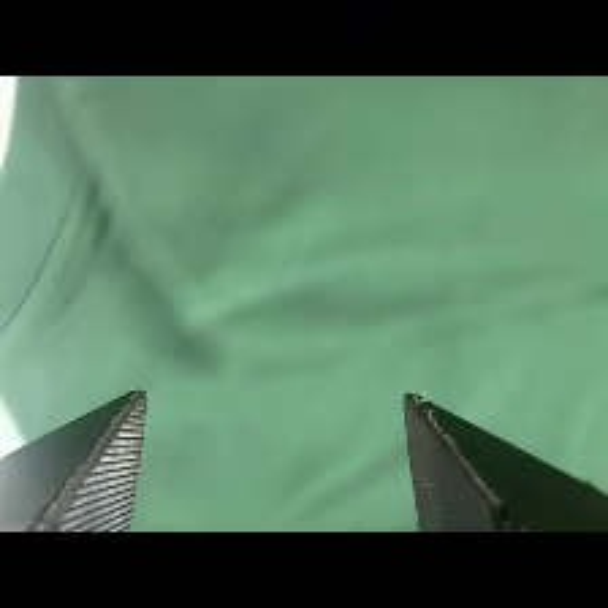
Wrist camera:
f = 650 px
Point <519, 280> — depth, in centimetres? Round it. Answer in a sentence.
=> It's 25 cm away.
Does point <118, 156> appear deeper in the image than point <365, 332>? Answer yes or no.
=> no
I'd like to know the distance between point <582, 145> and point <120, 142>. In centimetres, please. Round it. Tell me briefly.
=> approx 16 cm
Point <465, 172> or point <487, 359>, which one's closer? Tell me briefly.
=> Looks like point <465, 172>.
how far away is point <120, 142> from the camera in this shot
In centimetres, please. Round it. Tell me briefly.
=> 20 cm, roughly.
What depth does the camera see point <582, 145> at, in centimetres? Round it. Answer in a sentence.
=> The depth is 23 cm.
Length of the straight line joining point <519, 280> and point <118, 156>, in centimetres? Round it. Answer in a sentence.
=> My estimate is 15 cm.
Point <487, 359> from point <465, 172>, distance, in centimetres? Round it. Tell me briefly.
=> Approximately 8 cm.
